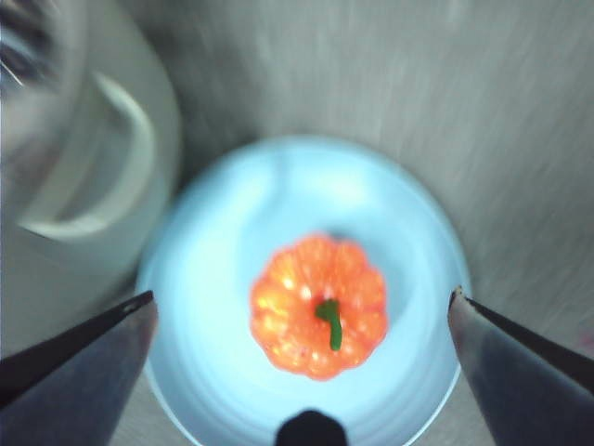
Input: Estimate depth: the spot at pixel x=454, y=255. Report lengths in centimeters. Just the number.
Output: 25.4
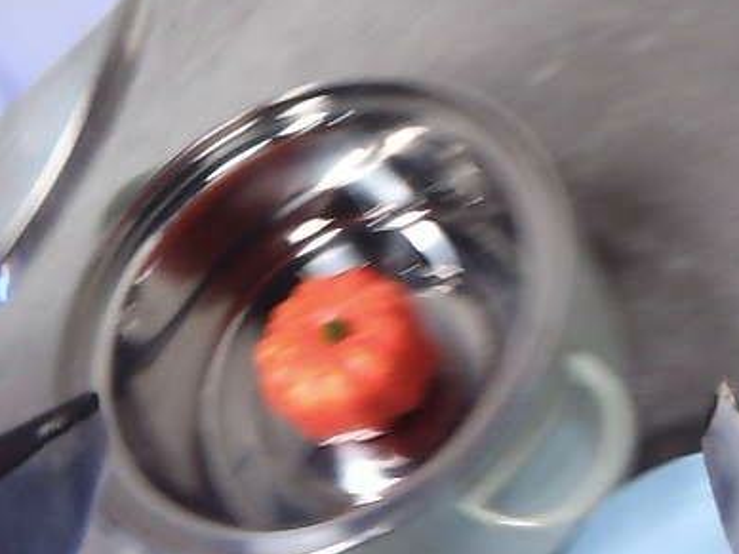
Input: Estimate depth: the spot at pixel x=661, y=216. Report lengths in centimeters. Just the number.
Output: 46.5
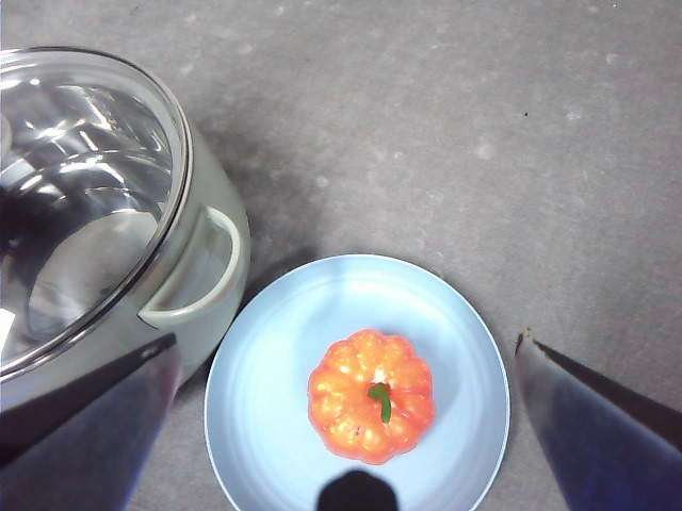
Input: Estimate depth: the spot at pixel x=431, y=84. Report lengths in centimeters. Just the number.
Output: 46.5
